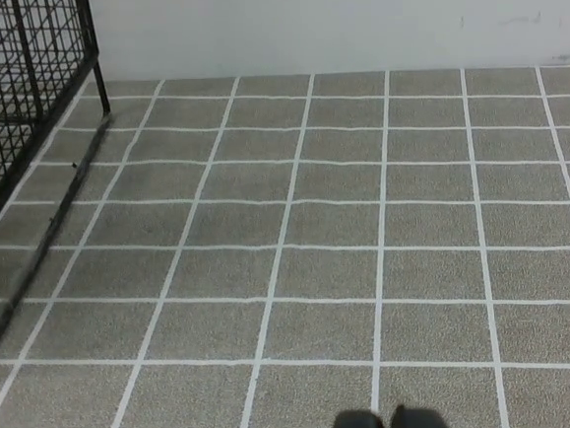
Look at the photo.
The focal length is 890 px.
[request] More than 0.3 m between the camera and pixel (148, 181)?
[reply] Yes.
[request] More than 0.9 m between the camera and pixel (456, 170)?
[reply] No.
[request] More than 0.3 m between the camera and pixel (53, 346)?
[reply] Yes.
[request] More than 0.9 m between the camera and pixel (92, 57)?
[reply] No.
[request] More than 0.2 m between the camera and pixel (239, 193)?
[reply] Yes.
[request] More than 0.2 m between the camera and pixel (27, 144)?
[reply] Yes.
